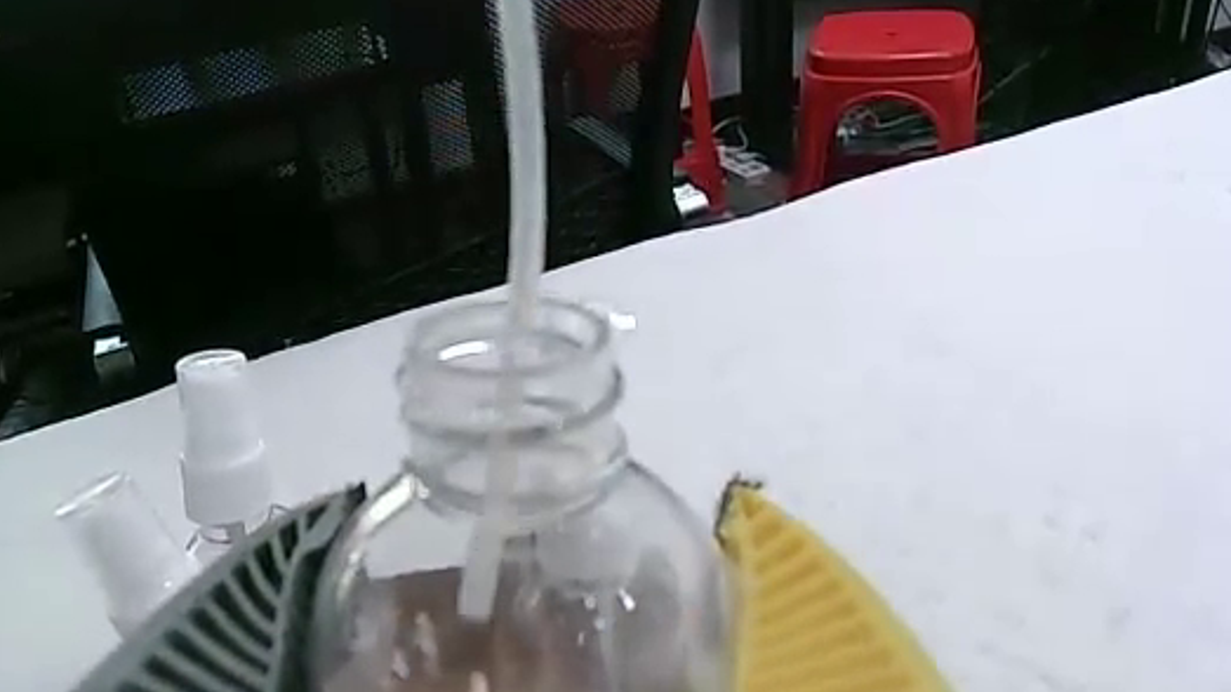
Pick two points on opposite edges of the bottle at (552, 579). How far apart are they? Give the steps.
Real size ≈ 3.9 cm
Endpoints: (321, 579), (723, 579)
Size in pixels = 723 - 321 = 402 px
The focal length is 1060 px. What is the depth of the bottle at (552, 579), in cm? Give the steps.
Distance from the camera = focal length * real size / size in pixels = 1060 * 3.9 / 402 = 10.3 cm
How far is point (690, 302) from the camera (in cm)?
46.4
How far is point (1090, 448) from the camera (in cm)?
38.2
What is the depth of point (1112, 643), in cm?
31.9
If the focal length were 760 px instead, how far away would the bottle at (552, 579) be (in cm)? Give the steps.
Distance from the camera = focal length * real size / size in pixels = 760 * 3.9 / 402 = 7.4 cm
